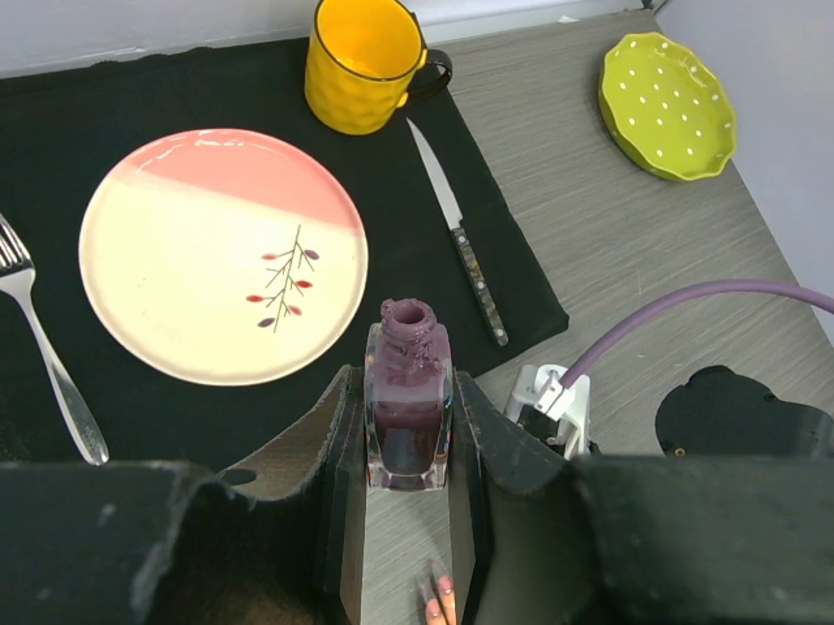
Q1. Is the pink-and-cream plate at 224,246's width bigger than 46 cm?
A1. No.

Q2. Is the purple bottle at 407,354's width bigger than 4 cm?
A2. No.

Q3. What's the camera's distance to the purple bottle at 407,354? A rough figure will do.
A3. Roughly 12 cm.

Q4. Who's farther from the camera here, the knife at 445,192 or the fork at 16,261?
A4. The knife.

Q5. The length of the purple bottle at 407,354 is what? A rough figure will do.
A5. Roughly 5 cm.

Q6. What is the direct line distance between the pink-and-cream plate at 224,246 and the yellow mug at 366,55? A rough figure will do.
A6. Roughly 22 cm.

